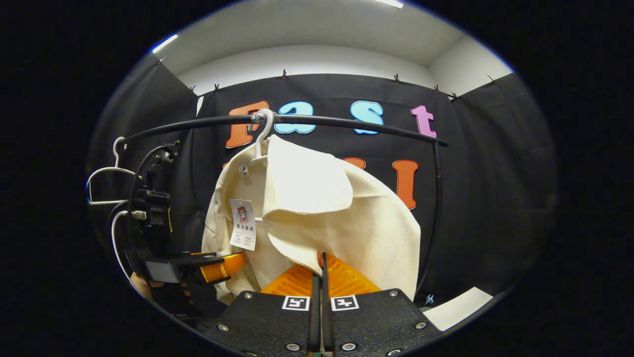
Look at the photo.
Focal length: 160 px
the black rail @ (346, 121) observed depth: 26.7 cm
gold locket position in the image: No gold locket in this image
